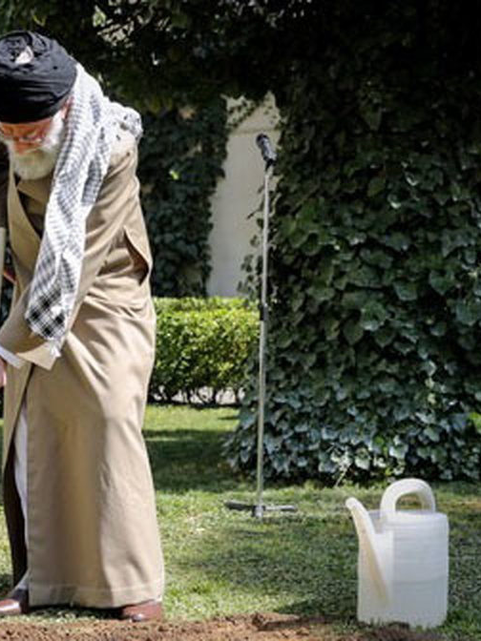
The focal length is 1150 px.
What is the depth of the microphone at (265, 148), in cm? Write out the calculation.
Edges: (260, 133), (272, 165)
Actual size parallel to the image plane ≈ 17.5 cm
Apparent size = √((272 − 260)² + (165 − 133)²) = 34 px
Depth = focal length × actual size ÷ apparent size = 1150 × 17.5 ÷ 34 = 591.9 cm
